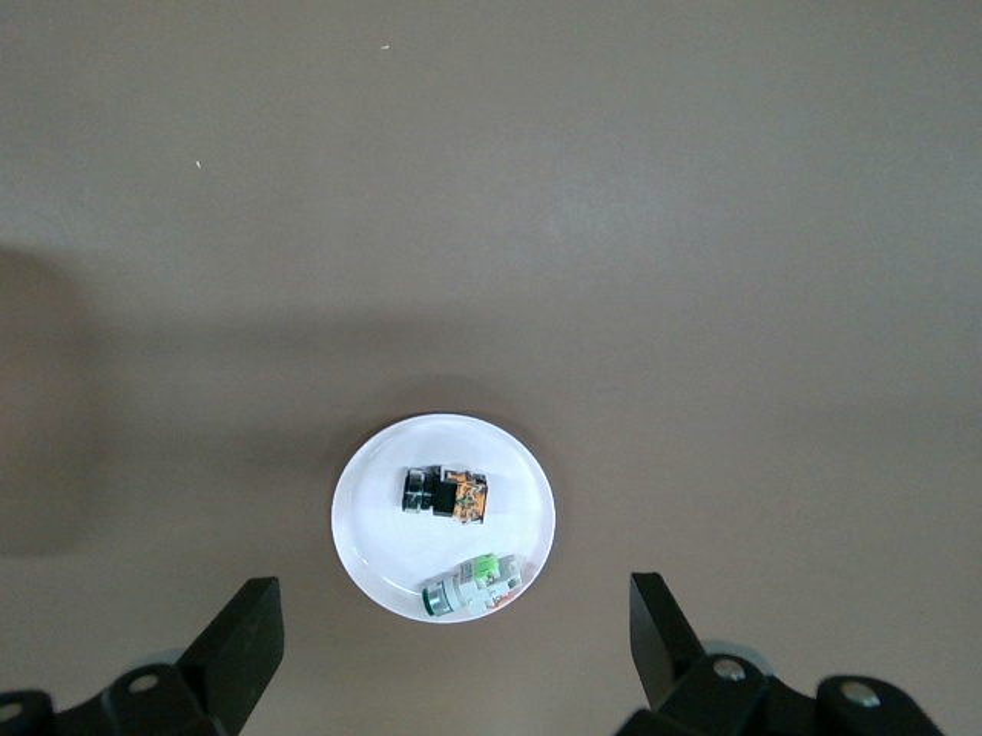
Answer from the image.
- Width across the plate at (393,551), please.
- 7.3 in
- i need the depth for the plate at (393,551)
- 20.0 in
